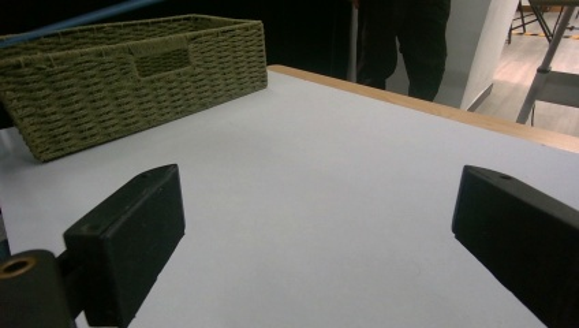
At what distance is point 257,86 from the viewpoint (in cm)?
55.9

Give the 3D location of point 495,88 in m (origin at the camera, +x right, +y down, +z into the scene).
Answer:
(1.554, -0.569, 2.220)

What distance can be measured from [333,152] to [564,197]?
0.232 metres

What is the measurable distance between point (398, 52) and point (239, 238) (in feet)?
4.923

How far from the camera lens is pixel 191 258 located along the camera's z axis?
0.801 feet

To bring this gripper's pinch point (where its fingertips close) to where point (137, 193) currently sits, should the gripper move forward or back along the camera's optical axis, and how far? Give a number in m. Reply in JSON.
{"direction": "back", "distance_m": 0.039}

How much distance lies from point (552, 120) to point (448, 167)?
2.052 metres

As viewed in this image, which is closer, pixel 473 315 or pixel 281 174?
pixel 473 315

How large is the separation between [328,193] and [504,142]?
24.8 cm

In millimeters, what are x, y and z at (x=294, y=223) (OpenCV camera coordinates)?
(5, 55, 272)

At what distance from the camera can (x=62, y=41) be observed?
52.7 centimetres

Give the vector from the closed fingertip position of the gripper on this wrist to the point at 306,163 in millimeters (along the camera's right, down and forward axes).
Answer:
(12, -7, 242)

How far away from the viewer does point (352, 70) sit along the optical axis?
1710 millimetres

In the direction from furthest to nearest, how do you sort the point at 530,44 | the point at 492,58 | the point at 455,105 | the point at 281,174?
the point at 530,44, the point at 492,58, the point at 455,105, the point at 281,174

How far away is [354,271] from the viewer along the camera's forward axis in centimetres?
22.8

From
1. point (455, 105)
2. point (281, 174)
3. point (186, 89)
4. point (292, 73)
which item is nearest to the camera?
point (281, 174)

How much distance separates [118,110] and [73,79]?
61 mm

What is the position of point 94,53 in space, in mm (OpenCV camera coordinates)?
(-243, -138, 370)

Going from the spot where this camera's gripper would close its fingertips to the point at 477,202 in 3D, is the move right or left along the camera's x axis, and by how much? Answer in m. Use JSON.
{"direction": "right", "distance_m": 0.045}

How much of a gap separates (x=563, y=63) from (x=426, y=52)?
7.175 feet

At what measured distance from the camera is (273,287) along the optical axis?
21.9 centimetres

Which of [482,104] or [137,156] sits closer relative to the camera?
[137,156]

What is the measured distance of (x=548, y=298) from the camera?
6.7cm

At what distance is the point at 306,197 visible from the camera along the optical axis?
0.302 metres

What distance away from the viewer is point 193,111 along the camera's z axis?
1.583ft

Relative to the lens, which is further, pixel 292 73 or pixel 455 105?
pixel 455 105

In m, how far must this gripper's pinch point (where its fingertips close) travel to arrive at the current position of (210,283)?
0.155
